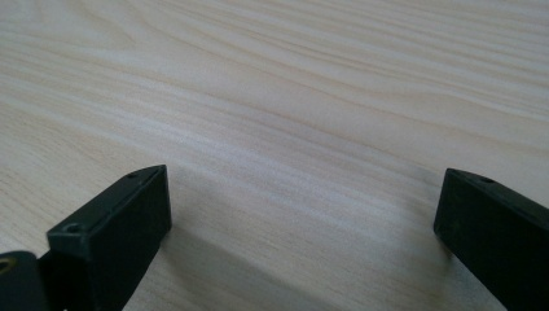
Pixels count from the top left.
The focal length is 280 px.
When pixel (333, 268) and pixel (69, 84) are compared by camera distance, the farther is pixel (69, 84).
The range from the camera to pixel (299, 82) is 129 millimeters.
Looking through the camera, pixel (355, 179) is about 107 millimeters away.
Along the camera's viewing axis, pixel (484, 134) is 116 millimeters out.
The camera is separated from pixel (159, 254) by 95 millimeters.
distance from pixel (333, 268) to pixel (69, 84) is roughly 138 millimeters
